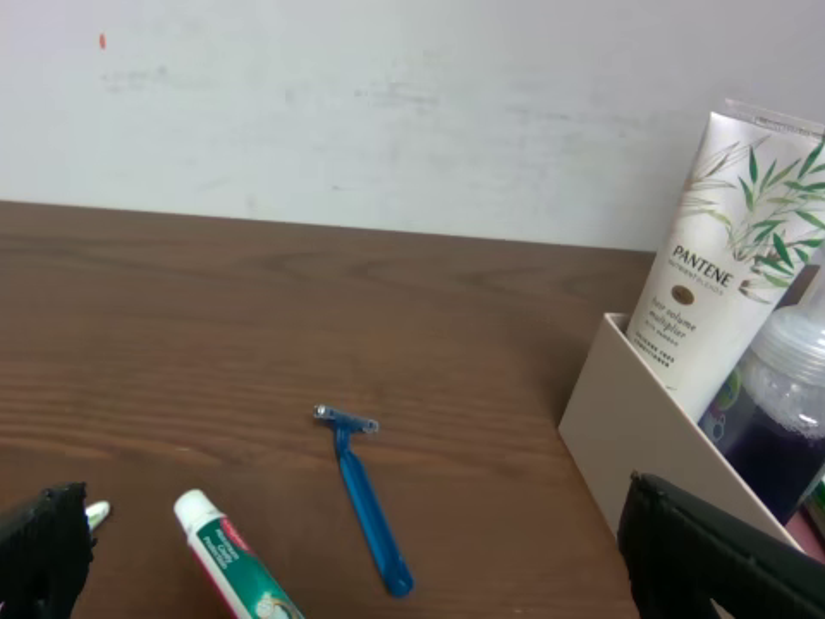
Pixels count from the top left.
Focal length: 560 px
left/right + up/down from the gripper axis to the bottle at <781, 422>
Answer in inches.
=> Aligning the claw with the bottle at <781, 422> in the gripper frame takes 8.0in to the right and 3.4in down.
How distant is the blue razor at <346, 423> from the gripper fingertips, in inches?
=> The fingertips are 10.1in from the blue razor at <346, 423>.
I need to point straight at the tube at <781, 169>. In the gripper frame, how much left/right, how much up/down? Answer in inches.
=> To line the gripper up with the tube at <781, 169> in its own frame, it should move 7.2in to the right and 0.9in up.
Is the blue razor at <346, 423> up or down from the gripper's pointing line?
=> To aim directly at the blue razor at <346, 423>, the end effector must shift, in its own frame, down.
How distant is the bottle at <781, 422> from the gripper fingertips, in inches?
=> The fingertips are 10.2in from the bottle at <781, 422>.
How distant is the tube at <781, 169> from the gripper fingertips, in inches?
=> The fingertips are 9.7in from the tube at <781, 169>.
